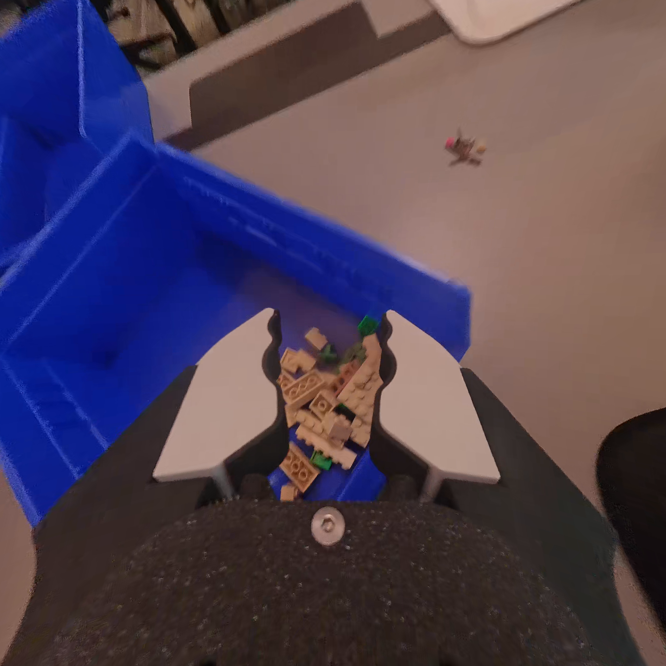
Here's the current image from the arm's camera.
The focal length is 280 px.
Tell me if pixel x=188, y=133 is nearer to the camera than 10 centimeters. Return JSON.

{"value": false}

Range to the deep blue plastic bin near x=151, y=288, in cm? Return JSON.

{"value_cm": 28.8}

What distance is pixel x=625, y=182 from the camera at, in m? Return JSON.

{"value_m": 0.215}

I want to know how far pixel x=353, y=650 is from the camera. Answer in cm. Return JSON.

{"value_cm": 3.7}

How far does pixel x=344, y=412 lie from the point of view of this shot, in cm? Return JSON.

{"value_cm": 20.5}

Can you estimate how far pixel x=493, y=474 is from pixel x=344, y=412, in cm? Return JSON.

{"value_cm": 14.8}

